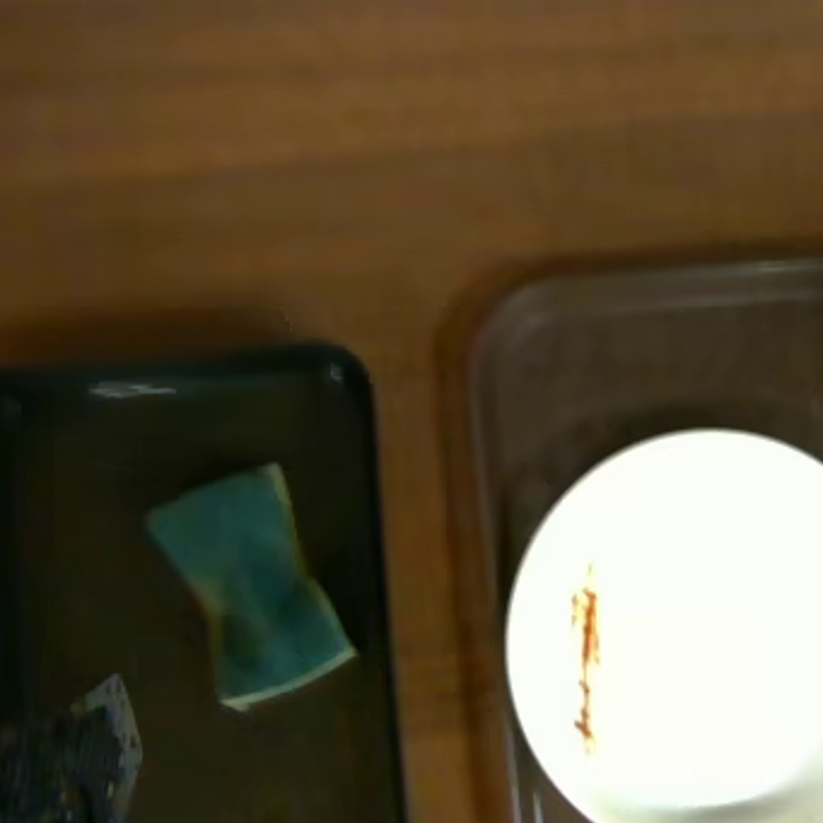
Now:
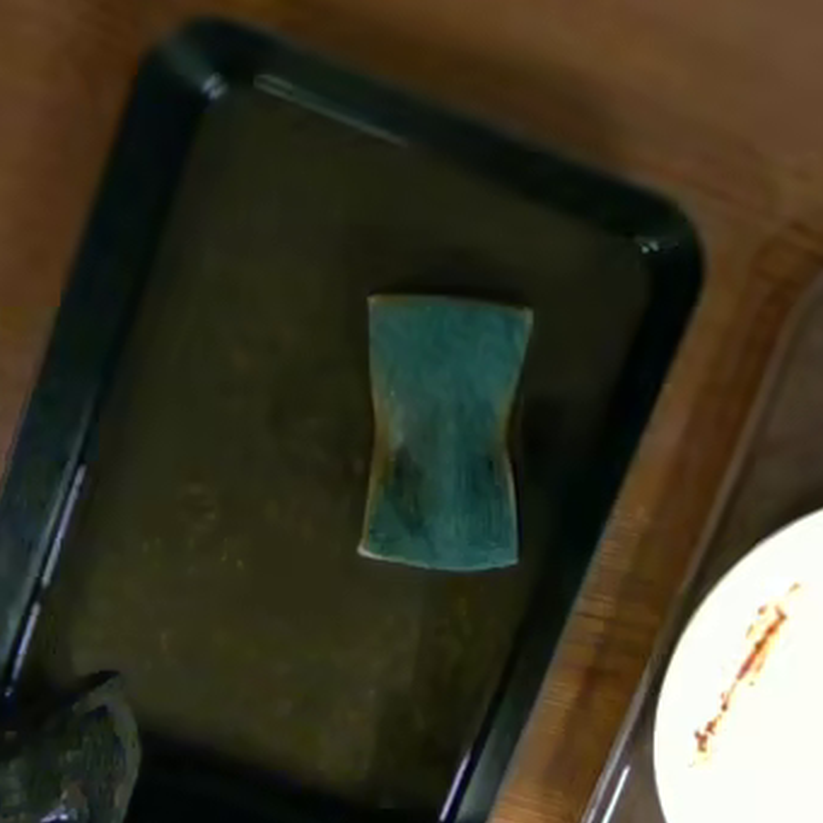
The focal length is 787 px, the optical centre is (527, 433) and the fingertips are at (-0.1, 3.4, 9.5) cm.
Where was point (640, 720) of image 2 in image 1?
[518, 745]
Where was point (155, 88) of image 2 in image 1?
out of view
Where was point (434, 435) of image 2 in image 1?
[236, 591]
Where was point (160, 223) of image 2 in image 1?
out of view
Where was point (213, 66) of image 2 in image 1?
out of view
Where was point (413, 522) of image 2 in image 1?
[248, 663]
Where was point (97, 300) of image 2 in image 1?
out of view
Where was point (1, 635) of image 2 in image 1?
out of view
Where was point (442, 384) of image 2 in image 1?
[225, 551]
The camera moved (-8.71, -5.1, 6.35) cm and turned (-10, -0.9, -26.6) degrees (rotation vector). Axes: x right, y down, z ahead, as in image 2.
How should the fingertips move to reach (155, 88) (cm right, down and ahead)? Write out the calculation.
Same point in image 1: out of view, so can't triangulate
Depth ≈ 24.6 cm
Right of the camera ≈ -11.8 cm
Down from the camera ≈ -10.9 cm
Offset = (right, down, depth) - fingertips = (-11.8, -10.9, 24.6) - (-0.1, 3.4, 9.5) = (-11.7, -14.3, 15.1) cm
Between the fingers? no
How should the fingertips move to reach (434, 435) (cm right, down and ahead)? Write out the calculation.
Same point in image 1: (236, 591)
Lens distortion: small
With the camera's turn undone = (236, 591) rotated by (10, 0.9, 26.6) degrees = (243, 314)
Shift in x = 243 - 434 = -191 px
Pixels from centre = 243 - 527 = -284 px
Depth = (focal length * move right - pixels from centre * move ahead) / shift = (787 * (-8.71) - (-284) * 6.35) / (-191) = (-6854.77 - (-1803.4)) / (-191) = -5051.37 / (-191) = 26.4 cm
Right of the camera = (x - centre x) * depth / focal length = (434 - 527) * 26.4 / 787 = -3.1 cm
Down from the camera = (y - centre y) * depth / focal length = (435 - 433) * 26.4 / 787 = 0.1 cm
Offset = (right, down, depth) - fingertips = (-3.1, 0.1, 26.4) - (-0.1, 3.4, 9.5) = (-3.0, -3.3, 16.9) cm
Between the fingers? no
